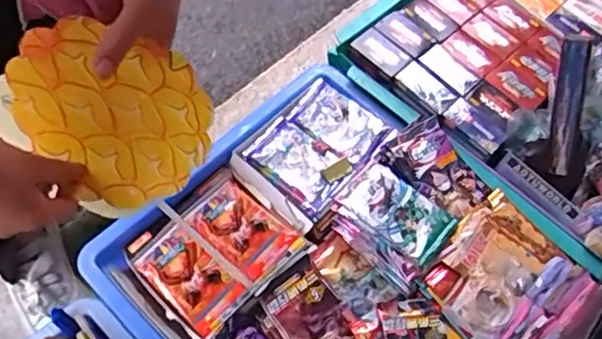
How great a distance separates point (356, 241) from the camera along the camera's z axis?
2.049 ft

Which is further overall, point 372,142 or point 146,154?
point 372,142

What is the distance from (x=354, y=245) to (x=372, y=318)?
8.5cm

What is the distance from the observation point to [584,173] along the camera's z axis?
64.1 cm

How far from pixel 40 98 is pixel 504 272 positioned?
466 mm

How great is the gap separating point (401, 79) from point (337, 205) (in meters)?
0.181

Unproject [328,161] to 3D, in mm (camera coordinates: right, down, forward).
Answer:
(35, -10, 677)

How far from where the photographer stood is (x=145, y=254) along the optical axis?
2.102ft

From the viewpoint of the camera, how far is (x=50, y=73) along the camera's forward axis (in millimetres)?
470

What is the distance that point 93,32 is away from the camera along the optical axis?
1.457 feet

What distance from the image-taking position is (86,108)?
19.25 inches

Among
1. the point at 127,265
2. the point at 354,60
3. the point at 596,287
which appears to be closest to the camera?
the point at 596,287

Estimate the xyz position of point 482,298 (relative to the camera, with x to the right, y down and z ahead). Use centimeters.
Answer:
(18.4, 13.0, 56.8)

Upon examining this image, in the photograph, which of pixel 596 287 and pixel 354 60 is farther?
pixel 354 60

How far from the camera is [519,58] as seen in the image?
0.694 m

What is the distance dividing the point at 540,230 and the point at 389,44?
28.6 centimetres

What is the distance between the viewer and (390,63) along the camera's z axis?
0.690 m

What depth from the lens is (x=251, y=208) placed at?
0.664m

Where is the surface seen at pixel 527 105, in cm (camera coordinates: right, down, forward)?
(27.0, -7.6, 65.7)

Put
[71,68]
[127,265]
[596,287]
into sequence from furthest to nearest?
[127,265], [596,287], [71,68]

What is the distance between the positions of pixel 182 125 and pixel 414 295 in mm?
296

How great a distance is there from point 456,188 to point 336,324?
19.7cm

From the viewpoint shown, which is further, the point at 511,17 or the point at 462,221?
the point at 511,17
